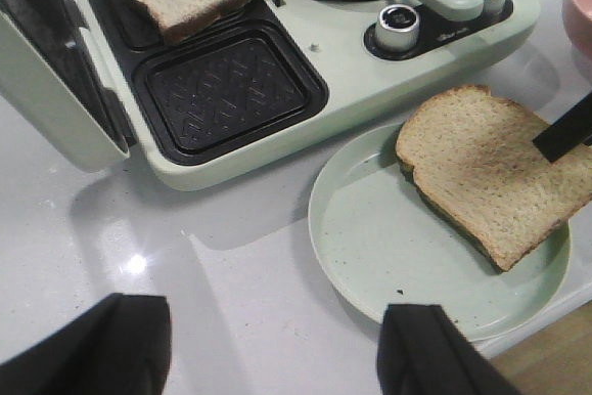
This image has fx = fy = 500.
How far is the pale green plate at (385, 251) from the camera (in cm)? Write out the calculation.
Physical size ≈ 17.7 cm
Opposite edges: (316, 181), (536, 312)
Size in the image = √((536 - 316)² + (312 - 181)²) = 256 px
Depth = focal length × physical size / size in the image = 500 × 17.7 / 256 = 34.6 cm
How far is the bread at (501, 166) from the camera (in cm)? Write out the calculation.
Physical size ≈ 13.7 cm
Opposite edges: (430, 98), (562, 224)
Size in the image = √((562 - 430)² + (224 - 98)²) = 182 px
Depth = focal length × physical size / size in the image = 500 × 13.7 / 182 = 37.6 cm
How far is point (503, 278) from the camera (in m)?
0.359
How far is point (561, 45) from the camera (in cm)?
46.9
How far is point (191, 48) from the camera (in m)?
0.417
